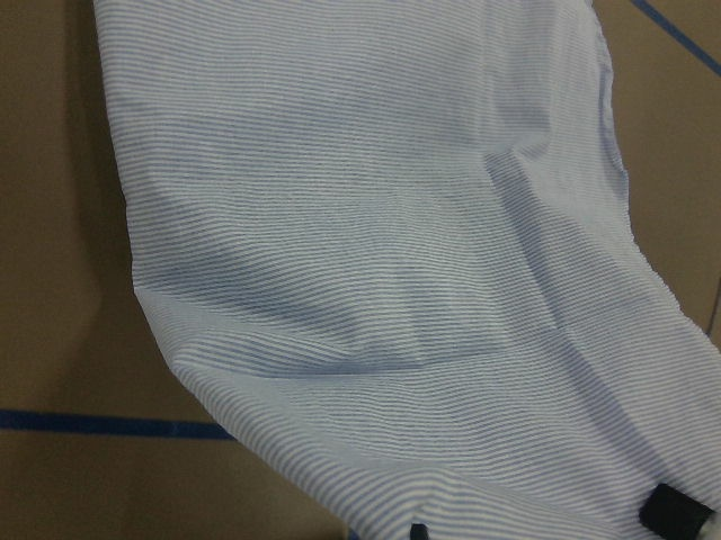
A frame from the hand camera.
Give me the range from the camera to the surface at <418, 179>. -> 30.0 cm
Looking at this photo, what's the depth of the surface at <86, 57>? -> 22.9 cm
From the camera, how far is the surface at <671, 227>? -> 46.0 cm
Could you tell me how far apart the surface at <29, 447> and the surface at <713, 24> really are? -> 60.1 cm
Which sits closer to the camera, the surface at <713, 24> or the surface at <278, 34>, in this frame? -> The surface at <278, 34>
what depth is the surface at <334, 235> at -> 26.6 cm
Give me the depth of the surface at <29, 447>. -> 23.2 cm
